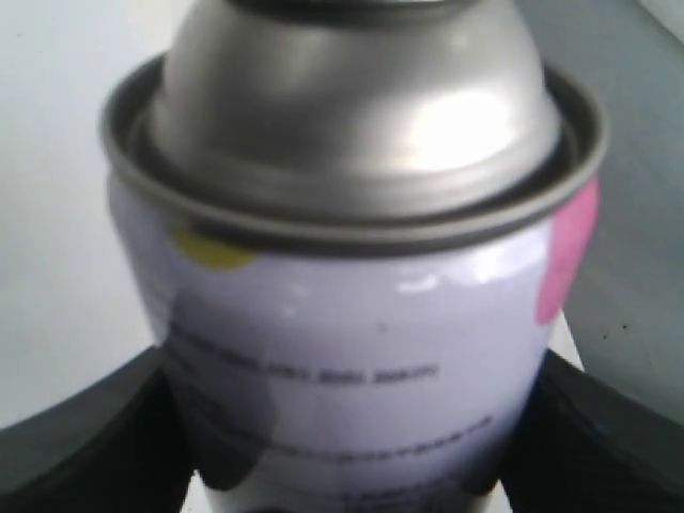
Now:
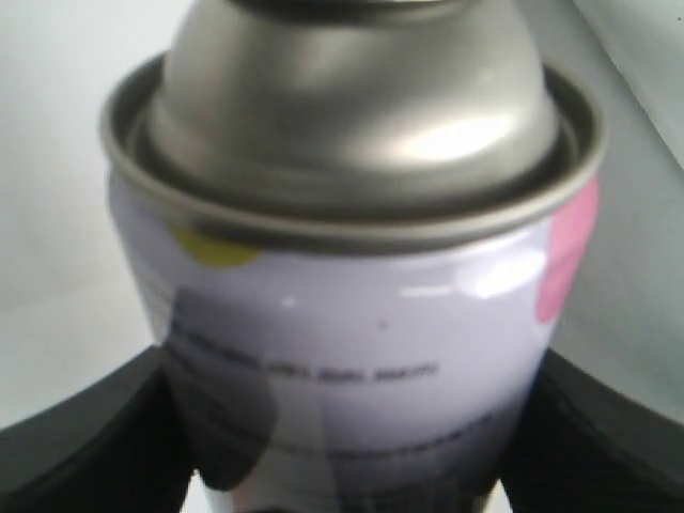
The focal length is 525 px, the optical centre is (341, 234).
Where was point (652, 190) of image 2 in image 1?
[651, 60]
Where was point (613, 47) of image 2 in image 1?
out of view
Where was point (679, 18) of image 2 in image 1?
out of view
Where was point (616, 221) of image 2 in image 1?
[624, 103]
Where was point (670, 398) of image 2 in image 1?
out of view
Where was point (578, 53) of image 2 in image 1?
out of view
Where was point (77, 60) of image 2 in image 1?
out of view
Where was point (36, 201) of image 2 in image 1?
out of view
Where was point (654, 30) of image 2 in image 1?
out of view
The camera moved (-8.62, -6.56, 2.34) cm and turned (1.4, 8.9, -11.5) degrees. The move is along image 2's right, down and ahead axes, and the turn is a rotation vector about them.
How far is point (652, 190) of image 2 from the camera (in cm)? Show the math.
Same point in image 1: (651, 60)
Lens distortion: small
With the camera's turn undone = (651, 60) rotated by (-1.4, -8.9, 11.5) degrees = (572, 139)
Disparity in x = 572 - 652 = -80 px
Pixels from centre = 572 - 341 = 231 px
Depth = (focal length * move right - pixels from centre * move ahead) / disparity = (525 * (-8.62) - 231 * 2.34) / (-80) = (-4525.5 - 540.54) / (-80) = -5066.04 / (-80) = 63.3 cm
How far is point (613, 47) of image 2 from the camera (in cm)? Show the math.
Same point in image 1: out of view, so can't triangulate
Depth ~ 61.6 cm
